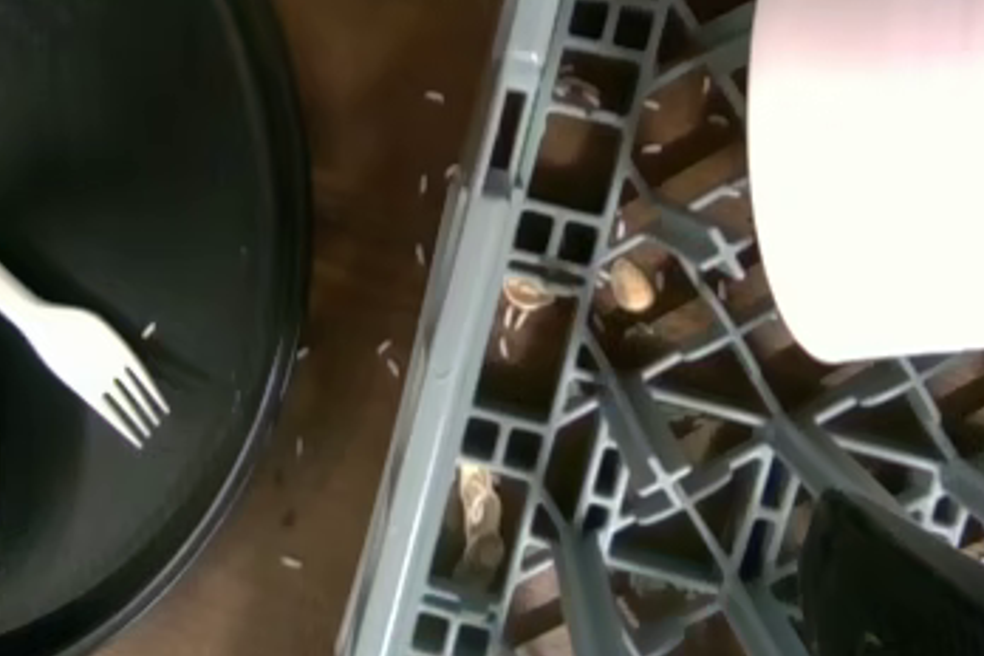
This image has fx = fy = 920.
1. Please tell me if, in the camera image, the end effector must shift up or down to be aimed at the white bowl at (943, 114).
A) up
B) down
A) up
2. If the gripper were to line up with the white bowl at (943, 114), would it shift left or right?
A) left
B) right
B) right
3. The dishwasher rack at (482, 295) on the left side of the tool?
A) Yes
B) No
B) No
